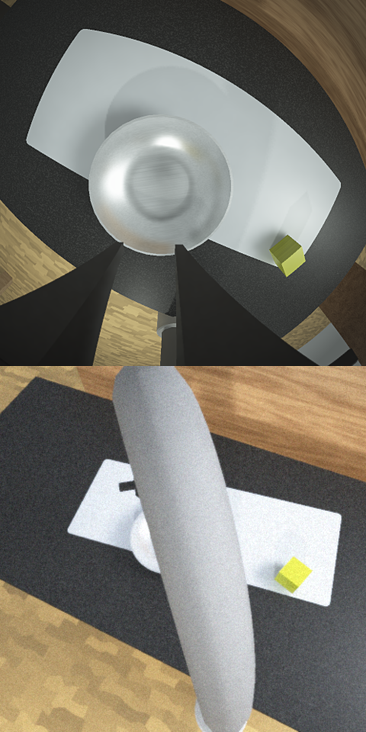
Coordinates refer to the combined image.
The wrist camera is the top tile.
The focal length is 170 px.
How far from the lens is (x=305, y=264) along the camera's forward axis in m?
0.302

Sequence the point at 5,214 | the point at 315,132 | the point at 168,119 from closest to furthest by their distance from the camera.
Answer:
the point at 168,119 → the point at 315,132 → the point at 5,214

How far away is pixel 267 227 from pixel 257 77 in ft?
0.788

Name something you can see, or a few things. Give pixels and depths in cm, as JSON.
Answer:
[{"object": "block", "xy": [287, 254], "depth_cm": 23.5}, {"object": "bowl", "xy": [161, 184], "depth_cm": 22.9}]

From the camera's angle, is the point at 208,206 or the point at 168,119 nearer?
the point at 168,119

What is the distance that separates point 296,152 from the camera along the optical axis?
0.242 meters

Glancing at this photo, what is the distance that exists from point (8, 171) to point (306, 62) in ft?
2.573

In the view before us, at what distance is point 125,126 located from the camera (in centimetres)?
17.5

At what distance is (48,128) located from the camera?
0.651 ft

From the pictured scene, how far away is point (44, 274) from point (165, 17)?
1.724m

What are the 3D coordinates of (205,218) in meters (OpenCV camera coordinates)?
(0.030, 0.048, 0.224)

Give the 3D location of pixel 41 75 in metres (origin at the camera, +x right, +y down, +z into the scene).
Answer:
(-0.230, -0.185, 0.178)

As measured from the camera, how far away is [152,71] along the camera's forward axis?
200 mm

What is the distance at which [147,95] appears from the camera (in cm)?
20.7

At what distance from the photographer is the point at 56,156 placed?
0.209 meters

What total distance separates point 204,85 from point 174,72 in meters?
0.044

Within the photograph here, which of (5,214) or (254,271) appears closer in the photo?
(254,271)

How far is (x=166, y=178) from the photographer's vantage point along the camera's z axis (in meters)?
0.227
